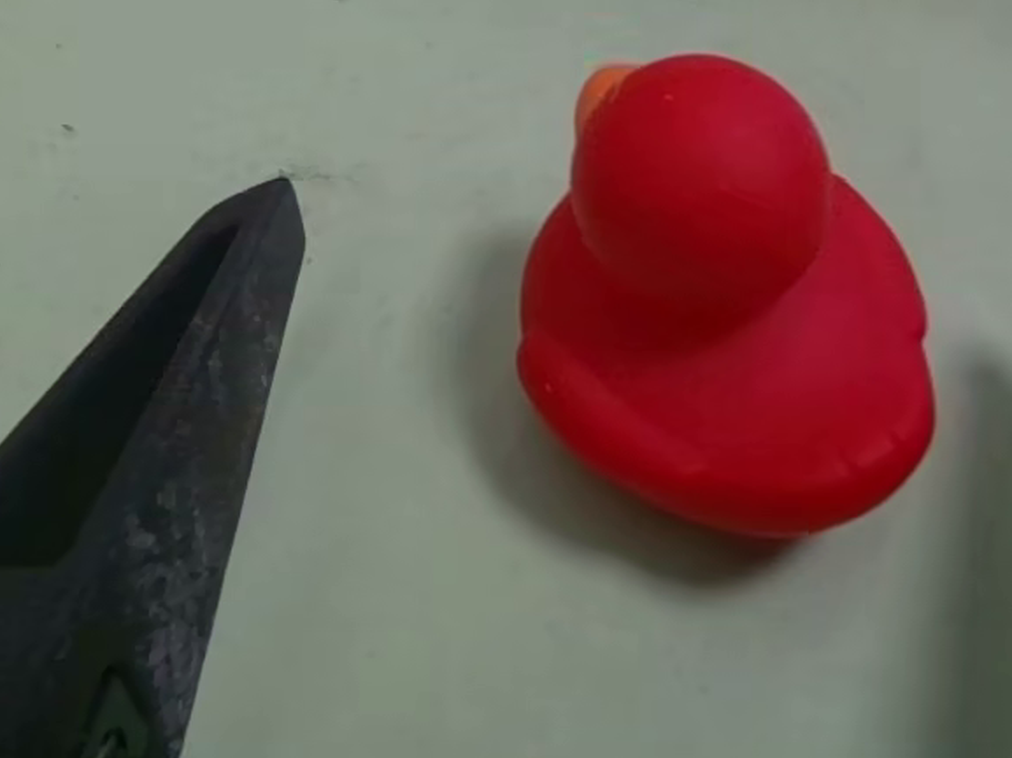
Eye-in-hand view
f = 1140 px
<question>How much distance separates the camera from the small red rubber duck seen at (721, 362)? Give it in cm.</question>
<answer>11.6</answer>
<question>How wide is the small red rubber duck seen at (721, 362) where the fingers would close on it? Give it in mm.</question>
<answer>44</answer>
